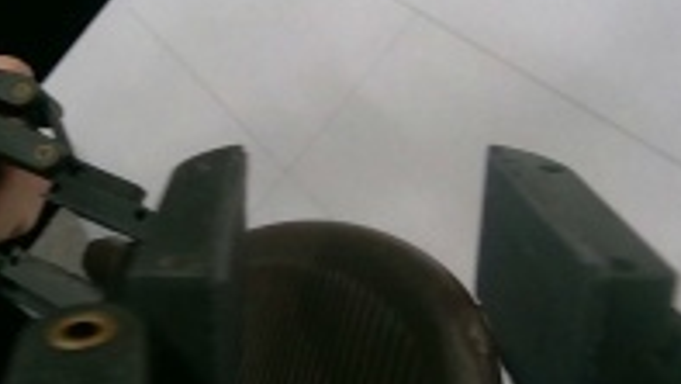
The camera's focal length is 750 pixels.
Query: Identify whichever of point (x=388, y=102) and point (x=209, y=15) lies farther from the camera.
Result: point (x=209, y=15)
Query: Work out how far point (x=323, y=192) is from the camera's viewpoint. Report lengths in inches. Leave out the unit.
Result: 12.8
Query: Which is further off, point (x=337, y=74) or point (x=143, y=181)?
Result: point (x=143, y=181)
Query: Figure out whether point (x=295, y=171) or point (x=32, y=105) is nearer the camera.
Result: point (x=32, y=105)
